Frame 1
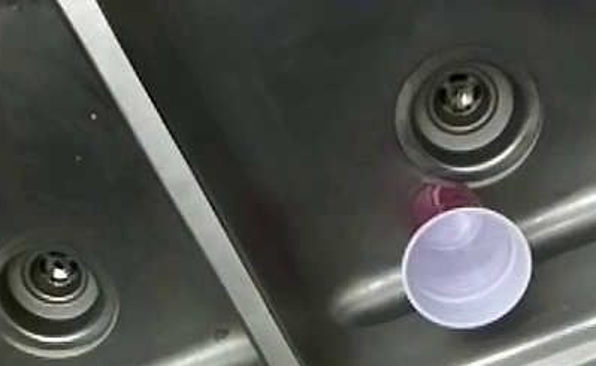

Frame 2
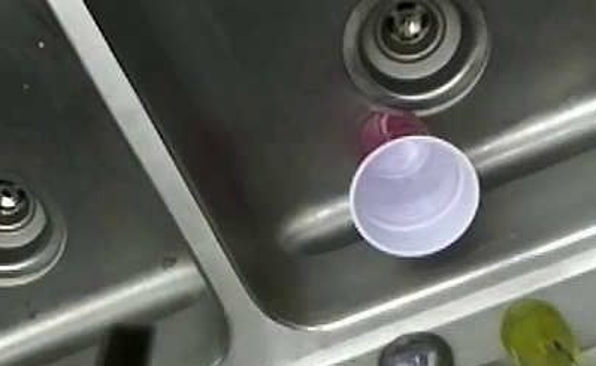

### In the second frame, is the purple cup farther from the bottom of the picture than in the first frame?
yes

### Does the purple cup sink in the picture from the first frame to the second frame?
no

